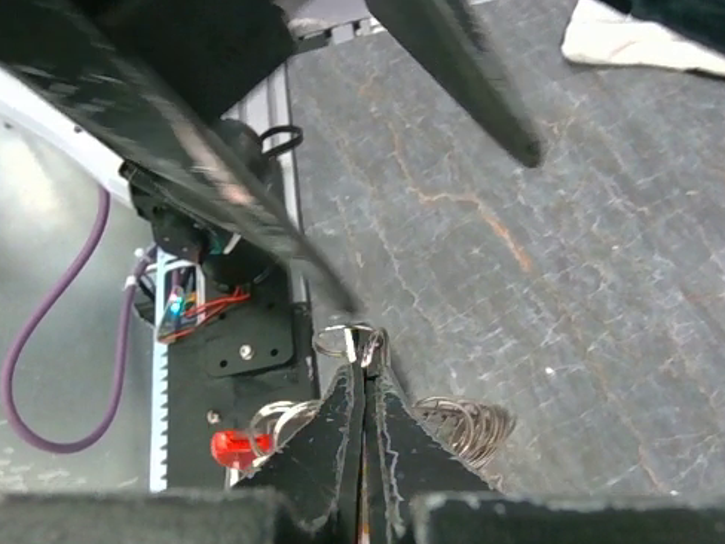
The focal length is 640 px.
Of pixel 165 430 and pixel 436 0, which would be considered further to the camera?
pixel 165 430

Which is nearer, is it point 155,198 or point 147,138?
point 147,138

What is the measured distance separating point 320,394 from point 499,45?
35.1cm

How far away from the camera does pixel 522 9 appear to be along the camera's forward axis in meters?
0.598

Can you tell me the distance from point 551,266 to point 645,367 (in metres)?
0.097

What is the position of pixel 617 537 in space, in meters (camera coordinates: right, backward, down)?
(0.013, -0.031, 0.013)

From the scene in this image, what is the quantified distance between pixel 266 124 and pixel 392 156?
130 millimetres

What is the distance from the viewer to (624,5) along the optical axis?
0.547m

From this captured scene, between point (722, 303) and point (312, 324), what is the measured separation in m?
0.288

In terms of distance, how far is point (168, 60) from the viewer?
0.559ft

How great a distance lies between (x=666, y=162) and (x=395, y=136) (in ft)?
0.713

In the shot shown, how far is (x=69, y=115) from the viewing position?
5.36 inches

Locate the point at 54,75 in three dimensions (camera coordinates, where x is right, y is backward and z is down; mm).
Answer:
(-62, -132, -39)

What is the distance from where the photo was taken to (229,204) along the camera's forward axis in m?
0.149

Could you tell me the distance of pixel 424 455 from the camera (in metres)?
0.090

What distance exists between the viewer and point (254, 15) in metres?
0.178

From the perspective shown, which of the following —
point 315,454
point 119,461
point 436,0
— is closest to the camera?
point 315,454

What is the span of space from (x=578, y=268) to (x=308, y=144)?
26.0 centimetres

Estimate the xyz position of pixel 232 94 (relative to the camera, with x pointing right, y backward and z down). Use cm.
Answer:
(-3.8, -19.2, -5.2)

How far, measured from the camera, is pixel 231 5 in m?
0.172

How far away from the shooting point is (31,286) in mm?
570

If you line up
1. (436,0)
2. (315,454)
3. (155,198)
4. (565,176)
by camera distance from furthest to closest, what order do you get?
(565,176) → (155,198) → (436,0) → (315,454)

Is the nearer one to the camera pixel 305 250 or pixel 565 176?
pixel 305 250
